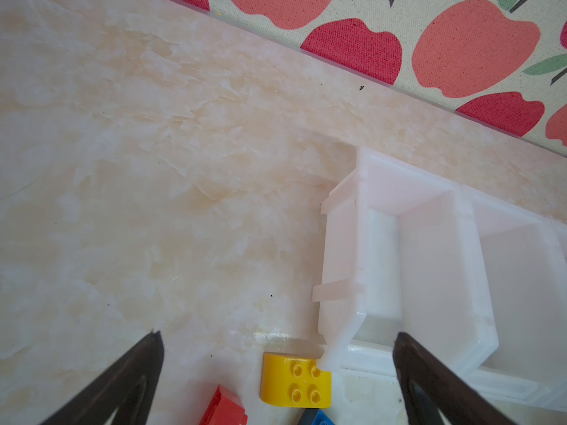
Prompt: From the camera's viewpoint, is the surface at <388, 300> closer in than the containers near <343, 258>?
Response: No.

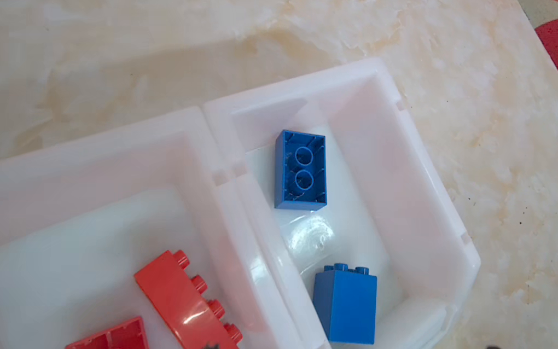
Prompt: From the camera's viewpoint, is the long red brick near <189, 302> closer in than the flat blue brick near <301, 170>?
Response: Yes.

